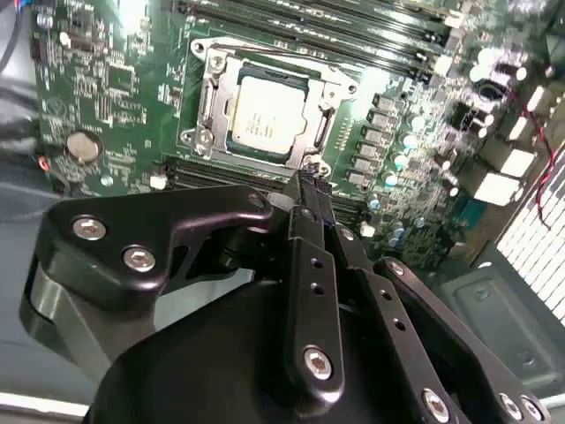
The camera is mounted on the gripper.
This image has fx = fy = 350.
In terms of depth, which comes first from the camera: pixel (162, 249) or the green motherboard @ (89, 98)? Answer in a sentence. Between pixel (162, 249) and the green motherboard @ (89, 98), the one that comes first in depth is pixel (162, 249).
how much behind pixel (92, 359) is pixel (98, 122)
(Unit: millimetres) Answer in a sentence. Taking pixel (92, 359) as the reference, pixel (98, 122) is farther away by 161 millimetres.
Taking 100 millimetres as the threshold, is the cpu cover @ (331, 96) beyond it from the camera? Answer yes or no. yes
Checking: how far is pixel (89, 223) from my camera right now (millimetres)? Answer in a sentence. Pixel (89, 223) appears at a camera distance of 74 millimetres.
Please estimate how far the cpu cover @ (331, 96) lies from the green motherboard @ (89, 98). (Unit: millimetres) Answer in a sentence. A straight line from the cpu cover @ (331, 96) to the green motherboard @ (89, 98) would be 151 millimetres long.
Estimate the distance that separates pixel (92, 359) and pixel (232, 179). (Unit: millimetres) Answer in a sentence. Measured point to point, pixel (92, 359) and pixel (232, 179) are 185 millimetres apart.
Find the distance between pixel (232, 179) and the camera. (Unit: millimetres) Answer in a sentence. From where the picture was taken, pixel (232, 179) is about 244 millimetres away.
